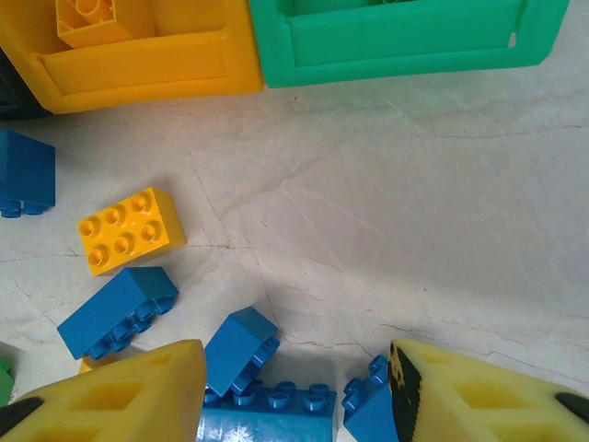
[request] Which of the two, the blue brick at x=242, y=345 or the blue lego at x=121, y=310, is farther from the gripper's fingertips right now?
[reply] The blue lego
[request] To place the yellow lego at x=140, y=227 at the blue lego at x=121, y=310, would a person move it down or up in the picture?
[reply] Down
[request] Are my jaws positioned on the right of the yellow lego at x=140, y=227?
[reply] Yes
